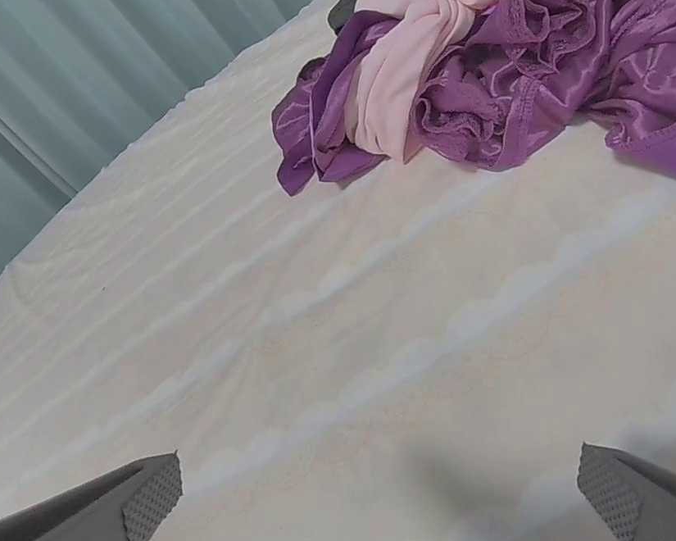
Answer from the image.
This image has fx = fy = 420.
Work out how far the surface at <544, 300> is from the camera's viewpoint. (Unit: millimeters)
I'd estimate 162 millimeters.
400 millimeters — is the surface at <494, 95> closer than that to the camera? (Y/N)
Y
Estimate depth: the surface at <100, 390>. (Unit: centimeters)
That's 32.8 centimeters.
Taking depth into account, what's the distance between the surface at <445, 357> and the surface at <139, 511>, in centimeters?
13.1 centimeters
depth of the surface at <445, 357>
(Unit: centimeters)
The camera is 17.5 centimeters from the surface at <445, 357>.
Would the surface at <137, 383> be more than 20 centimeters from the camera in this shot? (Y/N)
Y
